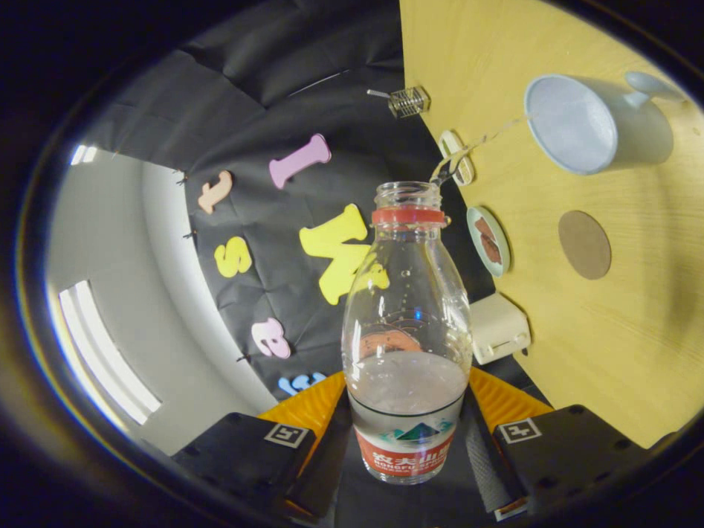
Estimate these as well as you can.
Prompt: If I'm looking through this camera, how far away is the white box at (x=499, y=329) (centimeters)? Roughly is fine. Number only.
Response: 46

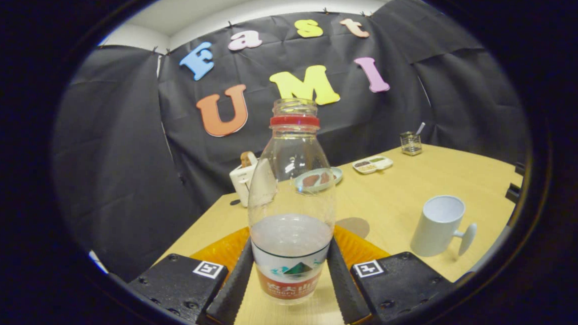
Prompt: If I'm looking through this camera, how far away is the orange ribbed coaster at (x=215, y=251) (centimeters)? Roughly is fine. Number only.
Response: 9

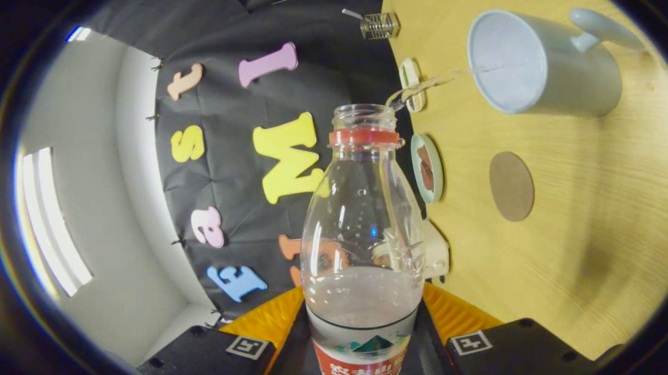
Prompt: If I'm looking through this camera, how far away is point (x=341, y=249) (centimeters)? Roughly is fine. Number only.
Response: 9

